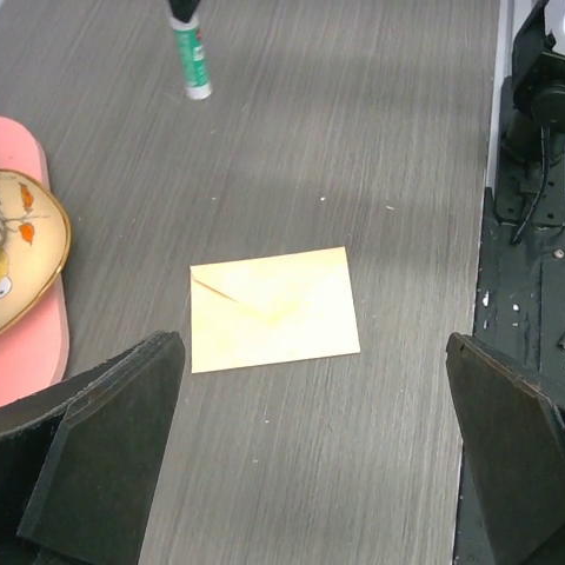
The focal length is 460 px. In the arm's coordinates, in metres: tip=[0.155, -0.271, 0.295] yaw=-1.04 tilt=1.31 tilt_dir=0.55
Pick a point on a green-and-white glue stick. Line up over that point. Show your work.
Green-and-white glue stick: at (186, 32)
Going straight down, the gripper lands at: (343, 438)
Gap right in the image: about -0.100 m
Gap up in the image: about 0.260 m
Image right, in the arm's axes = (cos(yaw), sin(yaw)) = (cos(-1.04), sin(-1.04)) = (0.506, -0.862)
Image up, in the arm's axes = (-sin(yaw), cos(yaw)) = (0.862, 0.506)
Move = gap right * image right + gap up * image up = -0.100 * (0.506, -0.862) + 0.260 * (0.862, 0.506) = (0.174, 0.218) m
Goal = tip + move = (0.155, -0.271) + (0.174, 0.218) = (0.329, -0.053) m
Length of the move = sqrt(0.174^2 + 0.218^2) = 0.279 m
Already lined up (within 0.02 m)? 0.279 >= 0.02, so no
